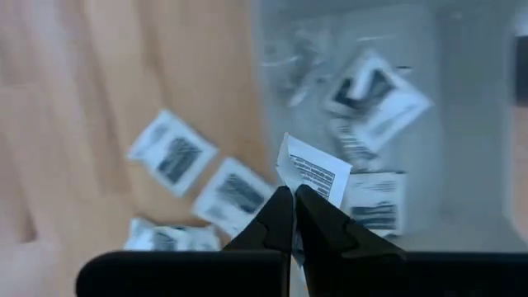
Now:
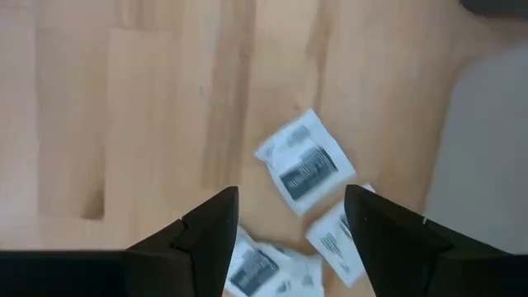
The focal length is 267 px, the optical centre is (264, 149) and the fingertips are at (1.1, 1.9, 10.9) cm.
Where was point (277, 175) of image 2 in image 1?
[153, 169]
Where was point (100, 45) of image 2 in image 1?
out of view
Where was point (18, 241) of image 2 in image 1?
out of view
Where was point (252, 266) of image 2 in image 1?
[162, 245]
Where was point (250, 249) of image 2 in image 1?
[154, 233]
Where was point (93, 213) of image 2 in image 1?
[29, 237]
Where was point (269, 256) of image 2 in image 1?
[168, 235]
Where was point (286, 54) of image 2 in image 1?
[130, 70]
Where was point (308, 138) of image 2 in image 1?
[168, 132]
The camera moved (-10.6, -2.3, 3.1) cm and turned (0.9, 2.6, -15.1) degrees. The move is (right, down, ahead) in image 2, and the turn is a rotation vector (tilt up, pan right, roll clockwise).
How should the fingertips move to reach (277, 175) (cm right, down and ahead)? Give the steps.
In image 1: (153, 169)
Lens distortion: small
Without the rotation = (153, 169) rotated by (-0.9, -2.6, 15.1) degrees = (137, 142)
Parallax in x = 137 - 277 = -140 px
Pixels from centre = 137 - 264 = -127 px
Depth = (focal length · move right - pixels from centre · move ahead) / parallax = (267 · (-10.6) - (-127) · 3.1) / (-140) = (-2830.2 - (-393.7)) / (-140) = -2436.5 / (-140) = 17.4 cm
Right of the camera = (x - centre x) · depth / focal length = (277 - 264) · 17.4 / 267 = 0.8 cm
Down from the camera = (y - centre y) · depth / focal length = (175 - 149) · 17.4 / 267 = 1.7 cm
From the fingertips = (right, down, depth) - fingertips = (0.8, 1.7, 17.4) - (1.1, 1.9, 10.9) = (-0.3, -0.2, 6.5) cm
Would closing now pinch that exact spot? no
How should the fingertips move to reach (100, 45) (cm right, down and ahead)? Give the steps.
In image 1: out of view, so can't triangulate
Estimated depth ≈ 16.7 cm
Right of the camera ≈ -10.4 cm
Down from the camera ≈ -6.6 cm
From the fingertips = (right, down, depth) - fingertips = (-10.4, -6.6, 16.7) - (1.1, 1.9, 10.9) = (-11.5, -8.5, 5.8) cm
Would closing now pinch that exact spot? no
